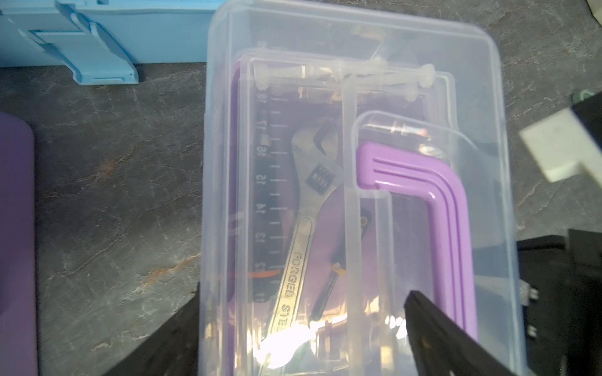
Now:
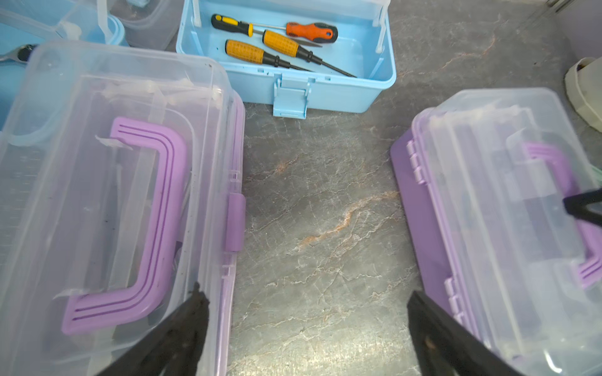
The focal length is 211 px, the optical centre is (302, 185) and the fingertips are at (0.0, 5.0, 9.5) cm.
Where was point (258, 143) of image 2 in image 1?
[64, 135]
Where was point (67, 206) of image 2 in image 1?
out of view
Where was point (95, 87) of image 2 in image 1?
out of view
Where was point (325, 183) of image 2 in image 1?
[183, 183]
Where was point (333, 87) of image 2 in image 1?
[133, 18]
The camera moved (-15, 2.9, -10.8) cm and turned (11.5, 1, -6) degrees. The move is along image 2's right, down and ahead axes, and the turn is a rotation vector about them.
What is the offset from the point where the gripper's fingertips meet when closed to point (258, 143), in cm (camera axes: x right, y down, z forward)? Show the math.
Same point in image 1: (64, 135)
Lens distortion: small
Corrected for the turn = (64, 135) rotated by (-11.5, -1, 6) degrees = (69, 154)
Disparity in x = 69 - 258 = -189 px
Pixels from centre = 69 - 302 = -233 px
Depth = (focal length * move right - pixels from centre * move ahead) / disparity = (211 * (-15) - (-233) * (-10.8)) / (-189) = (-3165 - 2516.4) / (-189) = -5681.4 / (-189) = 30.1 cm
Right of the camera ≈ -6.3 cm
Down from the camera ≈ -5.6 cm
From the fingertips = (right, down, depth) - fingertips = (-6.3, -5.6, 30.1) - (0.0, 5.0, 9.5) = (-6.3, -10.6, 20.6) cm
Between the fingers? no
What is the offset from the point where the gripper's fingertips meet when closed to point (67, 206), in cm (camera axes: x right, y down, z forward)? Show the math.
Same point in image 1: out of view, so can't triangulate
Estimated depth ≈ 13.1 cm
Right of the camera ≈ -14.7 cm
Down from the camera ≈ 1.2 cm
From the fingertips = (right, down, depth) - fingertips = (-14.7, 1.2, 13.1) - (0.0, 5.0, 9.5) = (-14.7, -3.8, 3.6) cm
Between the fingers? no
